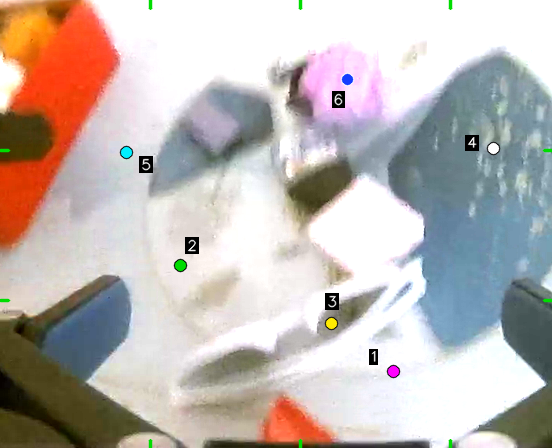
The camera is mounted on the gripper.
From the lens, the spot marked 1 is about 24.6 centimeters away.
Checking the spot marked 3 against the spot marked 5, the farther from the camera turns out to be the spot marked 5.
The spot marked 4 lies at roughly 29.2 centimeters from the camera.
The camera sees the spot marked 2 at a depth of 30.6 centimeters.
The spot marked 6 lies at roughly 29.0 centimeters from the camera.
